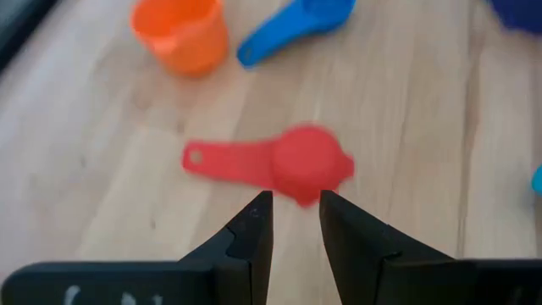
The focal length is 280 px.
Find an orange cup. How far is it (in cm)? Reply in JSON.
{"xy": [175, 43], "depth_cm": 23.5}
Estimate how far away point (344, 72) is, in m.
0.260
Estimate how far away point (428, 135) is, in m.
0.225
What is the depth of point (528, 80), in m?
0.232
